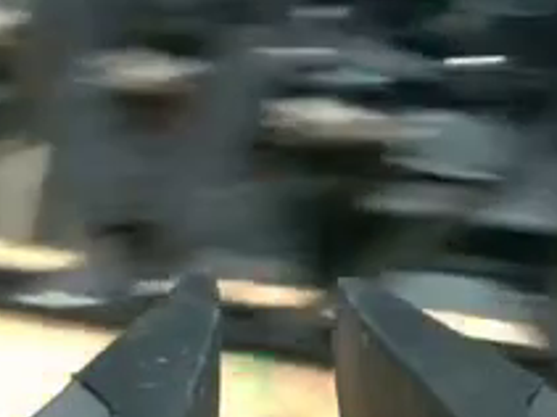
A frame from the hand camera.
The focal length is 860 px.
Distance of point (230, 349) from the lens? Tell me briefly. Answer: About 0.723m from the camera.
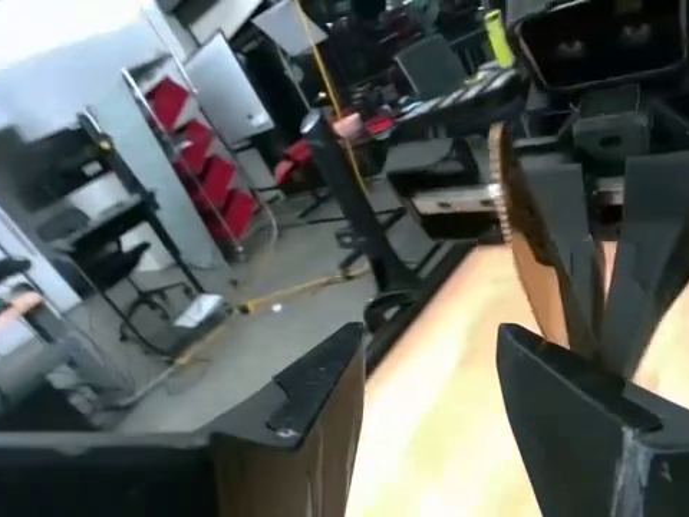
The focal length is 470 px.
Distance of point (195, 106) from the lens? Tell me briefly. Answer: About 4.421m from the camera.
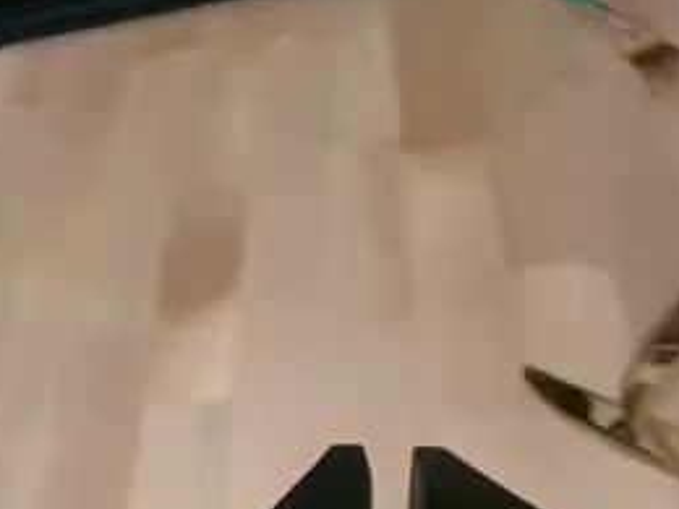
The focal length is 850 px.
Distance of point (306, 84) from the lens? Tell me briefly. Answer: About 0.571m from the camera.
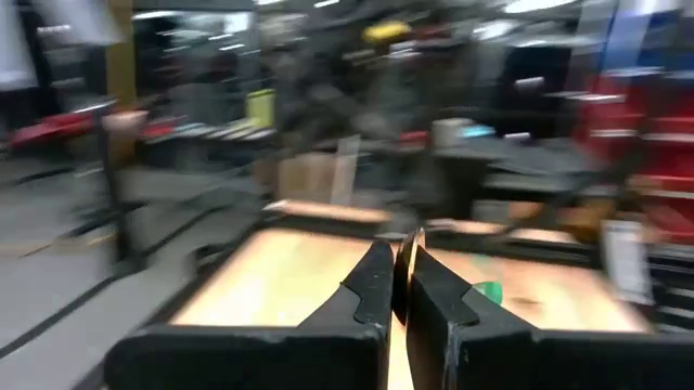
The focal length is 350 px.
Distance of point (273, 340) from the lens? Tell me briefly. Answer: About 0.034m from the camera.
